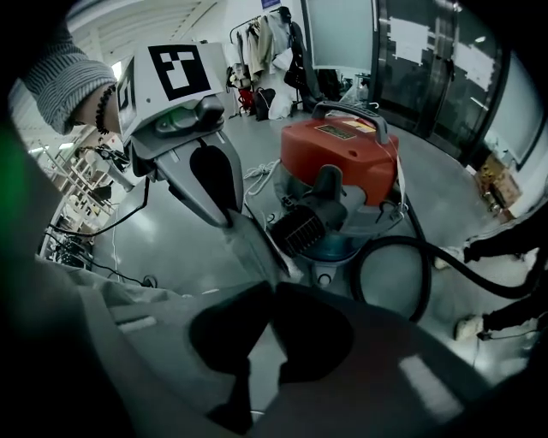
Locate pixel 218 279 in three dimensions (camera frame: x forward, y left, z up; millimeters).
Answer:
(474, 230, -251)

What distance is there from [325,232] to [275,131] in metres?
1.438

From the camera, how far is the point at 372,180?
139mm

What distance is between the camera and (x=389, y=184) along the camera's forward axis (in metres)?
0.148

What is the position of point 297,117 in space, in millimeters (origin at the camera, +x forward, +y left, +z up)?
(1443, -296, 1333)

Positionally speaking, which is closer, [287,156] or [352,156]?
[352,156]

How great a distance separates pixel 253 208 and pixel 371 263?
0.607 m

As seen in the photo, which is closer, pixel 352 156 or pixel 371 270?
pixel 352 156

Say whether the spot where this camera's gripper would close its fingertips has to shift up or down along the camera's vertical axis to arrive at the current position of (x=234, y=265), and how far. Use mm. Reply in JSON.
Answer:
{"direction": "down", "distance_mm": 143}

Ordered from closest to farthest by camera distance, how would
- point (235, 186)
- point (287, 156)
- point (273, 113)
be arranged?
point (235, 186), point (287, 156), point (273, 113)

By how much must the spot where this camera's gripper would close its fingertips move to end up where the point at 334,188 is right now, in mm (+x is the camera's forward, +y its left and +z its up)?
(32, -75, 87)

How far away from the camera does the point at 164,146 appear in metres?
0.091

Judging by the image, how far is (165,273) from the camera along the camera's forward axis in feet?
1.672

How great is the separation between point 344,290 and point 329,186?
16.88 inches

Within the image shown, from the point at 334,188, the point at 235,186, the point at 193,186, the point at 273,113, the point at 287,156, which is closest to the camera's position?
the point at 193,186

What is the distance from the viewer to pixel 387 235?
1.557 feet

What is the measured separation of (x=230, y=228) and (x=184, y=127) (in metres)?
0.123

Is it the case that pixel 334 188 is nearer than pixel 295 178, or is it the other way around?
pixel 334 188

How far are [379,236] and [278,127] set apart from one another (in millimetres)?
1460

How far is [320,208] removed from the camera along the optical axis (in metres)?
0.145

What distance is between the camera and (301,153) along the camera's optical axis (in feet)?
0.530

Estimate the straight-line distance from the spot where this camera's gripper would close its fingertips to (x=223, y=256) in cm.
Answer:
48.7

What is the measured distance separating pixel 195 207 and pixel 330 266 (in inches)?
15.90

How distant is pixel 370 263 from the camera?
0.441 m

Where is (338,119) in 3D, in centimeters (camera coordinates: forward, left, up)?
(21.5, -13.3, 20.7)

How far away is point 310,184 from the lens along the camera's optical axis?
0.581 feet

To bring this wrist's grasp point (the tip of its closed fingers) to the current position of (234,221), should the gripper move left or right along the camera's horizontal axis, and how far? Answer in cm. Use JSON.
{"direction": "left", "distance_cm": 4.3}
